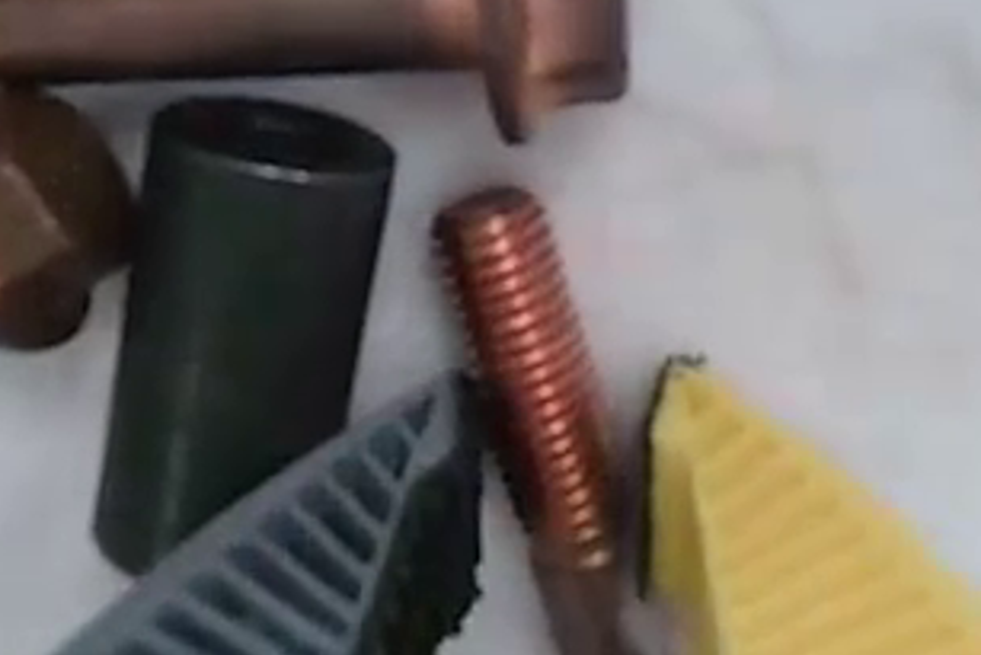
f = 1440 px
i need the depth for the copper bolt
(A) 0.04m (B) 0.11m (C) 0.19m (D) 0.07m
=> B
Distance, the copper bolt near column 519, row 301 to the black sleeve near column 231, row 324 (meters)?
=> 0.02m.
